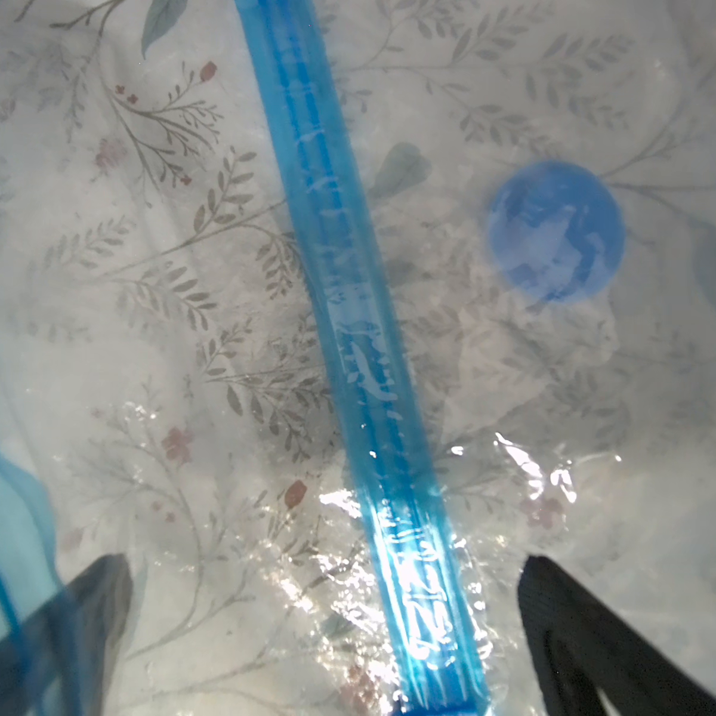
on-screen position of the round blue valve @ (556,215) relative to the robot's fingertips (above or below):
above
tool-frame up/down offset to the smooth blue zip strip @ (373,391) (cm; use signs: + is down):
-0.5
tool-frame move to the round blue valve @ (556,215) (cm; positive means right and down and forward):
(9.2, -6.1, 11.0)
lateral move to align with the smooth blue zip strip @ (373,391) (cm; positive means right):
1.5
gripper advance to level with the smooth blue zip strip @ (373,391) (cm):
7.2
